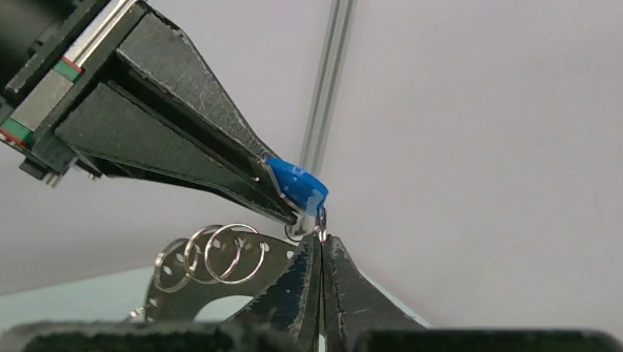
The distance from the camera to point (96, 54) comes out to 6 inches.
The distance from the camera to point (176, 125) comes out to 6 inches.
The distance from the camera to point (107, 52) comes out to 6 inches.
The distance from the camera to point (445, 42) comes out to 26 inches.
The distance from the camera to point (484, 167) comes out to 25 inches.
The distance from the camera to point (57, 119) comes out to 5 inches.
In the real scene, point (484, 167) and point (239, 333) are separated by 26 inches, point to point.
